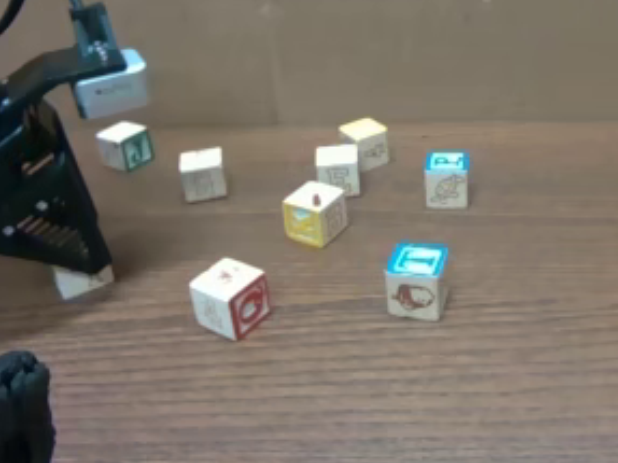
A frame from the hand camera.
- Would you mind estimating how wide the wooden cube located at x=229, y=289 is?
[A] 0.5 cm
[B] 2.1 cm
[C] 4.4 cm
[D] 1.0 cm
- C
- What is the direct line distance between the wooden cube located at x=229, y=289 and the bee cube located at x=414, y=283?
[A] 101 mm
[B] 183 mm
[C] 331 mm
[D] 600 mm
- A
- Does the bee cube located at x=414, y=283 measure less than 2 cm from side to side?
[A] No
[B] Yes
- A
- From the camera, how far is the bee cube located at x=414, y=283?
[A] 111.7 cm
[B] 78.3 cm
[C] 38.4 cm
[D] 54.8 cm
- C
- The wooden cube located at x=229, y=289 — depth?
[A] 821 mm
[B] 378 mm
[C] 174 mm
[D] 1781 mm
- B
